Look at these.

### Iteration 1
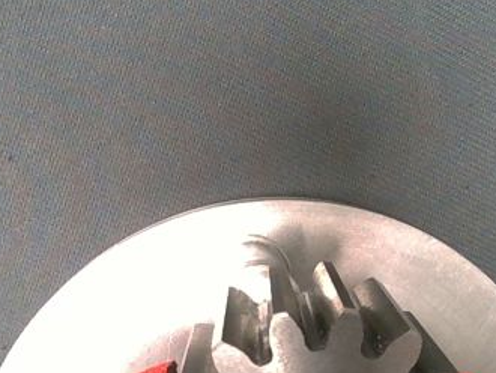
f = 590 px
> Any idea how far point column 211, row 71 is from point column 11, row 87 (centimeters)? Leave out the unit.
4.3

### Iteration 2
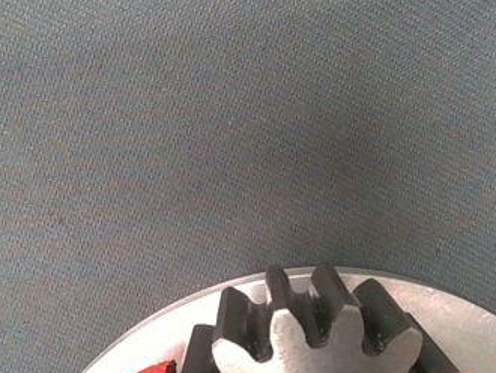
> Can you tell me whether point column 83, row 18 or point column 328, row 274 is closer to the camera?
point column 328, row 274
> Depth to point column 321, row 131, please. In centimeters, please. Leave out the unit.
12.4
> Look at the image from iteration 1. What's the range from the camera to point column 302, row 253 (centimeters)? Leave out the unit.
13.0
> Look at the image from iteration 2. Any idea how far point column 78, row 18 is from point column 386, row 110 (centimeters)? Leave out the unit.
6.5
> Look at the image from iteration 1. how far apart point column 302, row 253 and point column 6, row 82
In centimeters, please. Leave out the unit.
7.4
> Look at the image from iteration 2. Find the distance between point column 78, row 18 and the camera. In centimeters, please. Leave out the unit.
12.0
